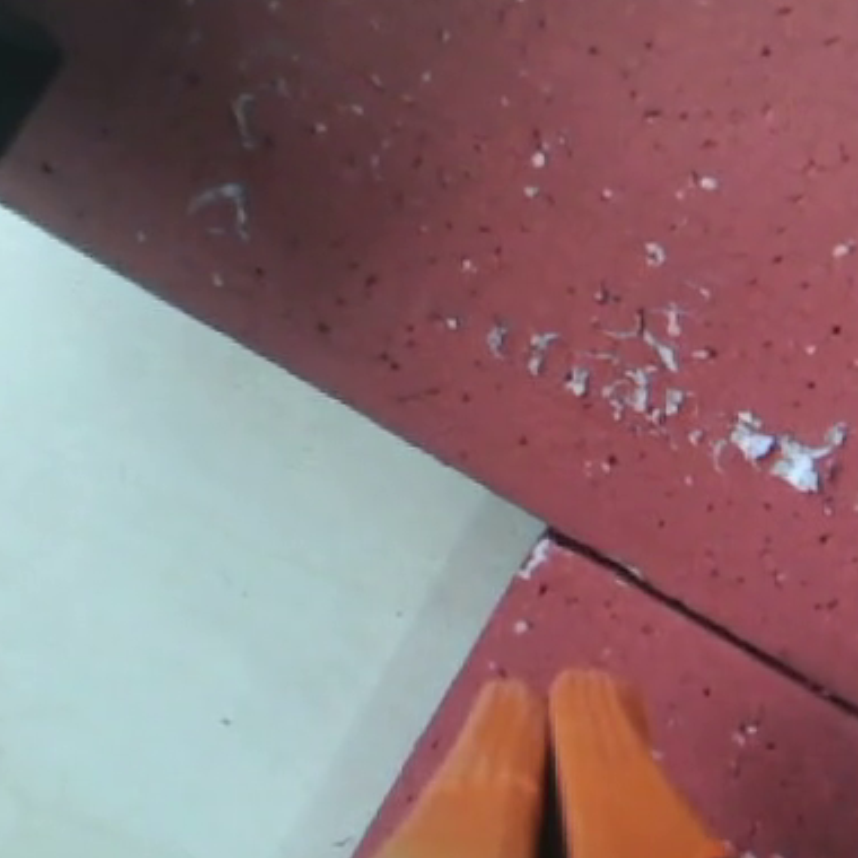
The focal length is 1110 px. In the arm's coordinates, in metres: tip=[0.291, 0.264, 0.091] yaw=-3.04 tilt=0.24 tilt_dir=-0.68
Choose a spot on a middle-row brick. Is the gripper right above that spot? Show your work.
Middle-row brick: pixel (856, 267)
Where the gripper would land: (609, 614)
Offset right in the picture ≈ 0.034 m
Offset up in the picture ≈ 0.054 m
Picture right, in the arm's axes = (cos(yaw), sin(yaw)) = (cos(-3.04), sin(-3.04)) = (-0.995, -0.101)
Picture up, in the arm's axes = (-sin(yaw), cos(yaw)) = (0.101, -0.995)
Move = offset right · picture right + offset up · picture up = 0.034 · (-0.995, -0.101) + 0.054 · (0.101, -0.995) = (-0.028, -0.057) m
New position = tip + move = (0.291, 0.264) + (-0.028, -0.057) = (0.263, 0.207) m
Length of the move = √((-0.028)² + (-0.057)²) = 0.064 m
Lined up (within 0.02 m)? 0.064 ≥ 0.02, so no
